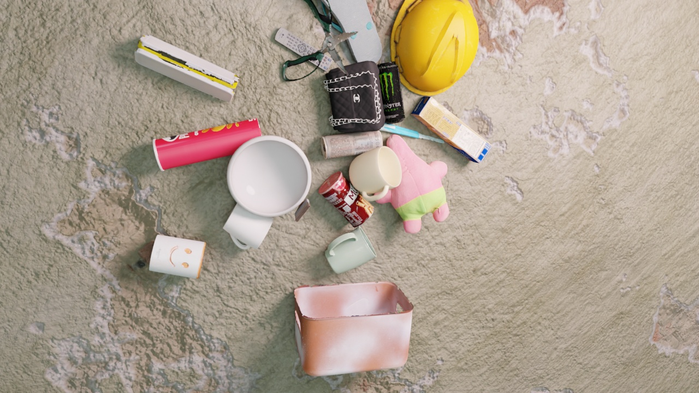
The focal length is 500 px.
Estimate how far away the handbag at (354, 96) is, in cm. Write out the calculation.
Endpoints: (349, 64), (358, 132)
Real span ≈ 15.1 cm
Span in pixels = √((358 - 349)² + (132 - 64)²) = 69 px
Depth = focal length · real span / span in pixels = 500 · 15.1 / 69 = 109.4 cm
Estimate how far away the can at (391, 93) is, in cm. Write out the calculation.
Endpoints: (387, 62), (395, 123)
Real span ≈ 14.1 cm
Span in pixels = √((395 - 387)² + (123 - 62)²) = 62 px
Depth = focal length · real span / span in pixels = 500 · 14.1 / 62 = 113.7 cm
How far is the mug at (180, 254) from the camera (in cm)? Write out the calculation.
Endpoints: (151, 251), (202, 261)
Real span ≈ 11.5 cm
Span in pixels = √((202 - 151)² + (261 - 251)²) = 52 px
Depth = focal length · real span / span in pixels = 500 · 11.5 / 52 = 110.6 cm
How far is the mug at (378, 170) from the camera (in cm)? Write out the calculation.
Endpoints: (354, 188), (397, 156)
Real span ≈ 12.1 cm
Span in pixels = √((397 - 354)² + (188 - 156)²) = 54 px
Depth = focal length · real span / span in pixels = 500 · 12.1 / 54 = 112.0 cm
